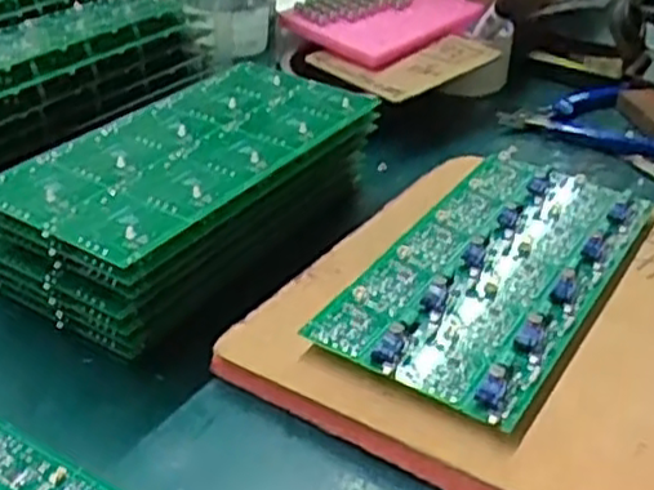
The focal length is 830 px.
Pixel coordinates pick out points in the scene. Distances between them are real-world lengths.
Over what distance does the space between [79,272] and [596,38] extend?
64.9 centimetres

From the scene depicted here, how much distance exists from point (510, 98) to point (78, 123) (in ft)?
1.261

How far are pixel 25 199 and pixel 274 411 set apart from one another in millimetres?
159

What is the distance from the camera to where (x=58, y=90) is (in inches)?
21.68

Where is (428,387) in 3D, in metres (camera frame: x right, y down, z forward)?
(0.045, 0.063, 0.364)

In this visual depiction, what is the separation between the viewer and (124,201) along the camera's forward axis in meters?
0.404

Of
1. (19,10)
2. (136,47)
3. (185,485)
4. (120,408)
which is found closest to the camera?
(185,485)

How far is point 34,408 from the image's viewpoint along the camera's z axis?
1.283 feet

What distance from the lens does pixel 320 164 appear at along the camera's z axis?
51.7cm

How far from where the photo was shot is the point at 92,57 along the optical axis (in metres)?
0.572

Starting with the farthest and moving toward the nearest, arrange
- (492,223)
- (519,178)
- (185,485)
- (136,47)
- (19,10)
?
1. (19,10)
2. (136,47)
3. (519,178)
4. (492,223)
5. (185,485)

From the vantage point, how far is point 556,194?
0.507 m

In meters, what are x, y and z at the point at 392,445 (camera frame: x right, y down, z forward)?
(0.028, 0.086, 0.354)

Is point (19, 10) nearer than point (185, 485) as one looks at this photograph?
No

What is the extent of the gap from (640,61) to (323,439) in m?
0.506

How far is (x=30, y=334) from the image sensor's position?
1.408ft

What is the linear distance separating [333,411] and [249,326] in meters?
0.069

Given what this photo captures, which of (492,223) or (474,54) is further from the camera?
(474,54)

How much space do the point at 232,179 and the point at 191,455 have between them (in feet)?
0.475

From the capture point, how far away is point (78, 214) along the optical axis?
1.286ft

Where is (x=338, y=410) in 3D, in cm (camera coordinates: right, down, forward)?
(0.5, 7.4, 36.7)

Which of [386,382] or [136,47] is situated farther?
[136,47]

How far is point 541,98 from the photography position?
28.75 inches
